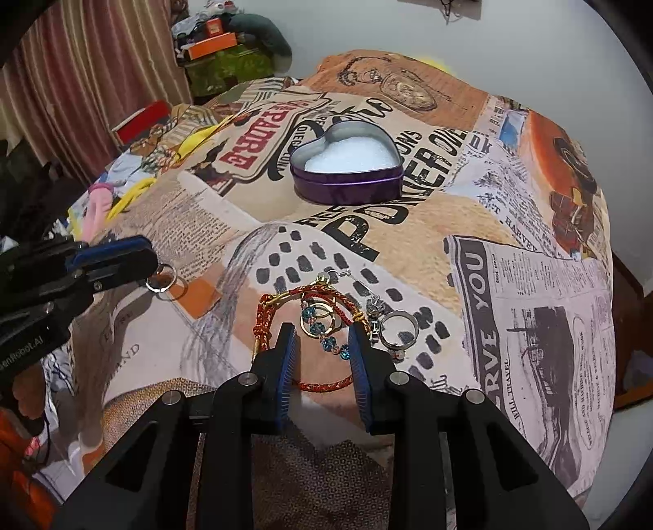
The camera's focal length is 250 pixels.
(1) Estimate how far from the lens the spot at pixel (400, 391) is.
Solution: 0.070 m.
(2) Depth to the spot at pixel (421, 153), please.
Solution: 0.245 m.
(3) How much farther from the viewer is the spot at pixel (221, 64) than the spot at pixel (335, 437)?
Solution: 0.918 m.
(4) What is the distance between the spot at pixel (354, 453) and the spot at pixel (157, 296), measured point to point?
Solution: 0.139 m.
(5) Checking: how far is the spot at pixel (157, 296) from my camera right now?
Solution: 0.134 m.
